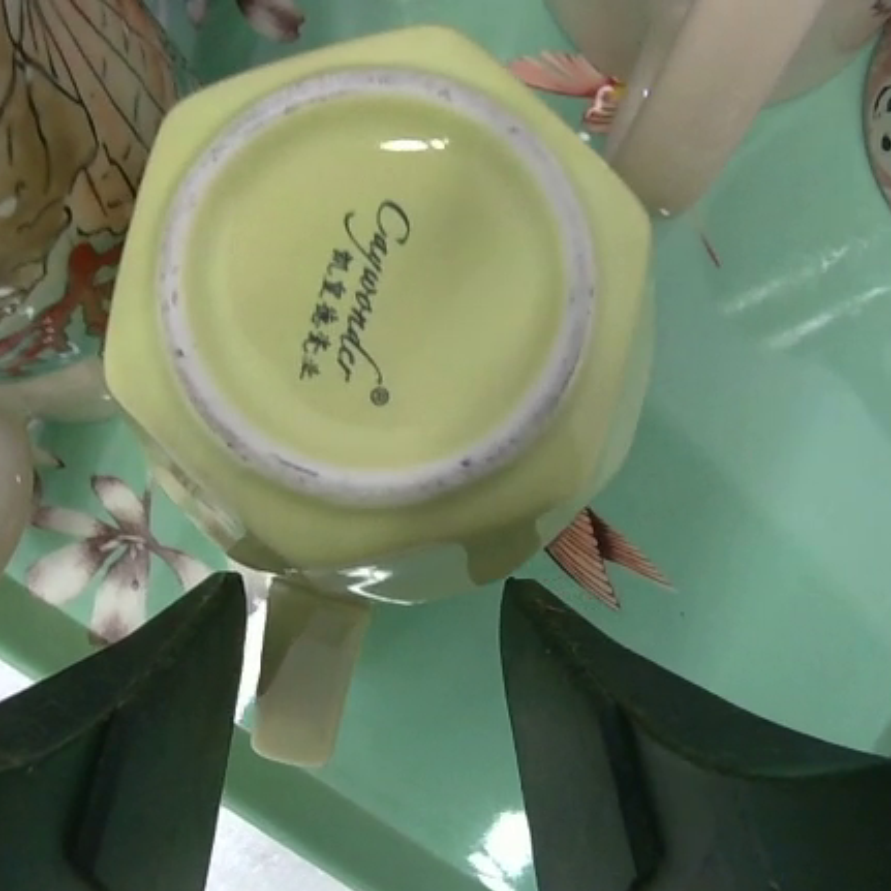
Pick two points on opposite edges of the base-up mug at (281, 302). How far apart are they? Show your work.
Actual span ≈ 6.5 cm
Opposite edges: (147, 164), (529, 556)
Apparent span = √((529 - 147)² + (556 - 164)²) = 547 px
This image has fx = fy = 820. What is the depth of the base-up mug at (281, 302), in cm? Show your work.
Distance = focal length · actual span / apparent span = 820 · 6.5 / 547 = 9.7 cm
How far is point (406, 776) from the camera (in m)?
0.201
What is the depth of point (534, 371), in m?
0.088
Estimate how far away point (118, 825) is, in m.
0.081
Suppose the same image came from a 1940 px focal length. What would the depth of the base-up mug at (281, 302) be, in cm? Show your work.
Distance = focal length · actual span / apparent span = 1940 · 6.5 / 547 = 23.1 cm
